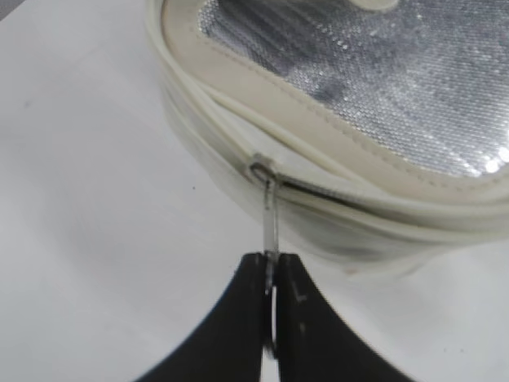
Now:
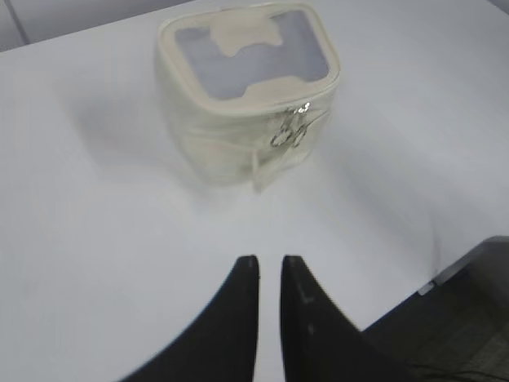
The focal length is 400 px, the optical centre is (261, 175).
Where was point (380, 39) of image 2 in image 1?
out of view
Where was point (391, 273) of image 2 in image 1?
out of view
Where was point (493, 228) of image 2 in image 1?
out of view
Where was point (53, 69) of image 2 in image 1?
out of view
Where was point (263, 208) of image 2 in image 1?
[453, 269]
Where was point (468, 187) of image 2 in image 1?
out of view
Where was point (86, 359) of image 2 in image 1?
out of view
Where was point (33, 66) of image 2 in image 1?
out of view
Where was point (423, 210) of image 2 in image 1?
out of view
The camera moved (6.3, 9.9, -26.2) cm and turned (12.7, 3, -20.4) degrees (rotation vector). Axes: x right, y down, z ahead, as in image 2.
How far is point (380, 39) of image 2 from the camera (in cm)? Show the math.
Match in image 1: out of view, so can't triangulate
Estimated depth ~ 69.6 cm
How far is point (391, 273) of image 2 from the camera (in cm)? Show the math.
Match in image 1: out of view, so can't triangulate
Estimated depth ~ 45.4 cm
